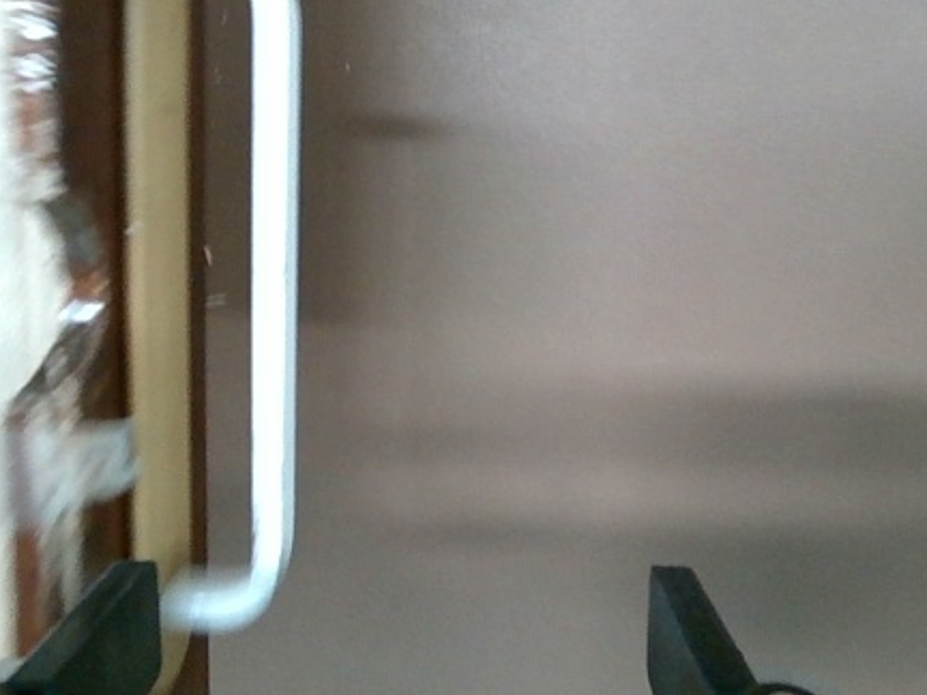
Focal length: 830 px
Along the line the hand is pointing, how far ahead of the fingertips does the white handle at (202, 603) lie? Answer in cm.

about 4 centimeters

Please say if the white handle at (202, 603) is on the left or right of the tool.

left

